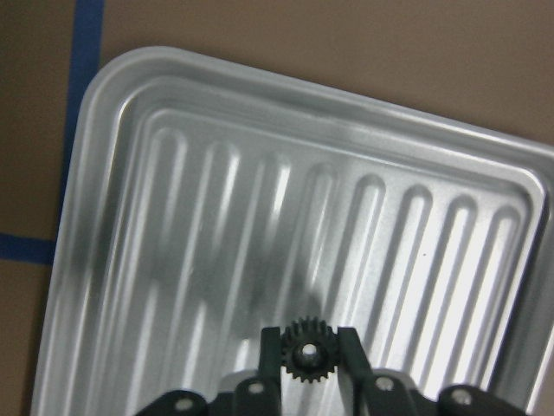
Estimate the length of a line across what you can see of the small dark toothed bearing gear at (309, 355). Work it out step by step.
Real size ≈ 2.2 cm
Endpoints: (308, 317), (311, 381)
Size in the image = √((311 − 308)² + (381 − 317)²) = 64 px
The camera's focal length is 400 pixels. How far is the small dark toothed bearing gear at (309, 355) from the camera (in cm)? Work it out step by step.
Depth = focal length × real size / size in the image = 400 × 2.2 / 64 = 13.8 cm
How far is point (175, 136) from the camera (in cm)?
15.0
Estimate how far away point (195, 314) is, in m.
0.16
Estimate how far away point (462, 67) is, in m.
0.16
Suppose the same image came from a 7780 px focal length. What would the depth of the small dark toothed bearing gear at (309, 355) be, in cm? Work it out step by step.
Depth = focal length × real size / size in the image = 7780 × 2.2 / 64 = 267.4 cm
